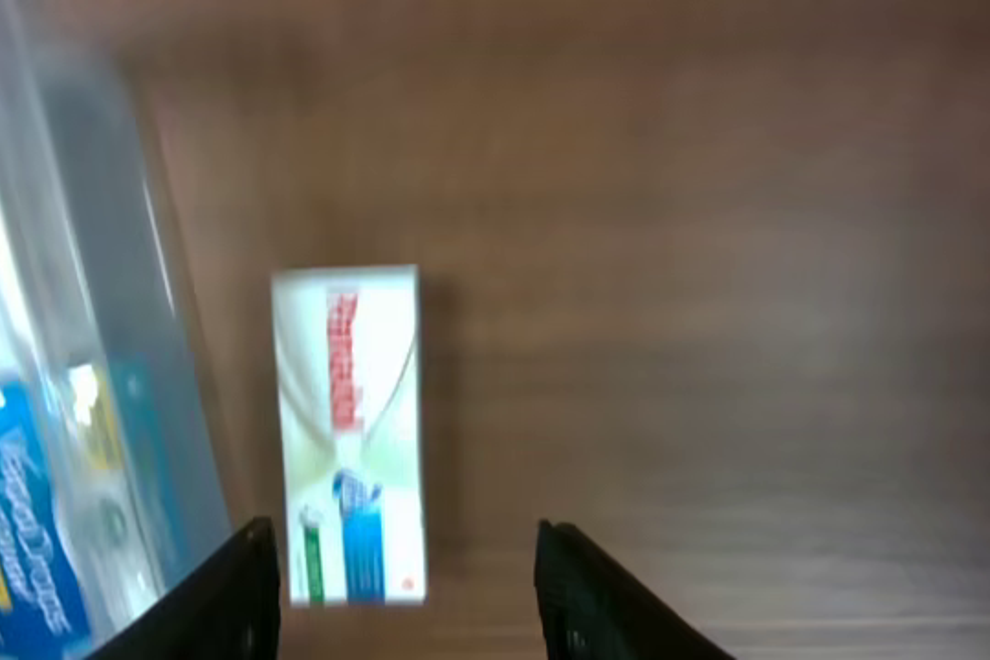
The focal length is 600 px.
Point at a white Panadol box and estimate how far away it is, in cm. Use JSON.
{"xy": [345, 310], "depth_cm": 20.2}
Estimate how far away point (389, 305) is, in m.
0.202
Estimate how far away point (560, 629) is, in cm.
8.4
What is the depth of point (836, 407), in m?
0.231
